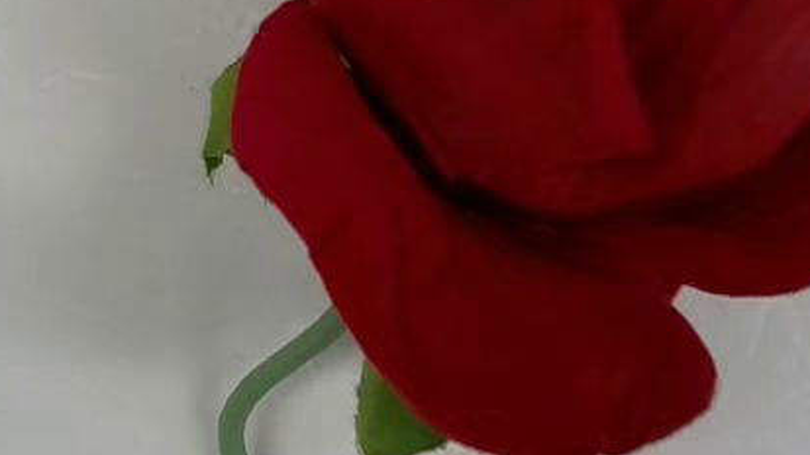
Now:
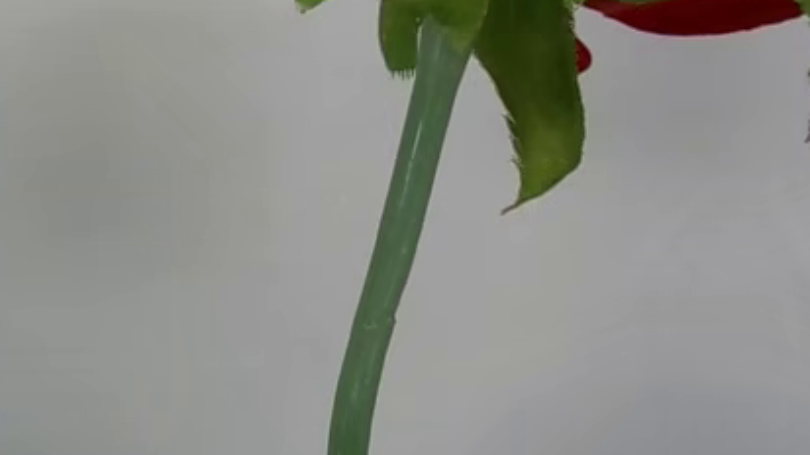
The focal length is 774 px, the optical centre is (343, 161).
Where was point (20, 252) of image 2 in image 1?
[226, 282]
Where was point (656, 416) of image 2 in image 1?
out of view
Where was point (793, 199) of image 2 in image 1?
out of view
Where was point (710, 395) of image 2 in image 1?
out of view
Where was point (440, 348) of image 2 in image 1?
out of view
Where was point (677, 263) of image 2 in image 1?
out of view
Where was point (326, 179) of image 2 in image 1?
out of view
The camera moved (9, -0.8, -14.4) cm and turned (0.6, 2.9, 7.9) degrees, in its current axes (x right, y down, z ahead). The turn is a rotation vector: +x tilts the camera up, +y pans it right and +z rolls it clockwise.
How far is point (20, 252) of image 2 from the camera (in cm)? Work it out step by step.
In image 1: (226, 282)
Lens distortion: small
With the camera's turn undone = (226, 282) rotated by (-0.6, -2.9, -7.9) degrees = (204, 309)
Disparity in x = 204 - 20 = 184 px
Pixels from centre = 204 - 343 = -139 px
Depth = (focal length * move right - pixels from centre * move ahead) / disparity = (774 * 9 - (-139) * (-14.4)) / 184 = (6966 - 2001.6) / 184 = 4964.4 / 184 = 27.0 cm
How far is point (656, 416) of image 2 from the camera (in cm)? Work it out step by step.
In image 1: out of view, so can't triangulate
Estimated depth ≈ 28.5 cm
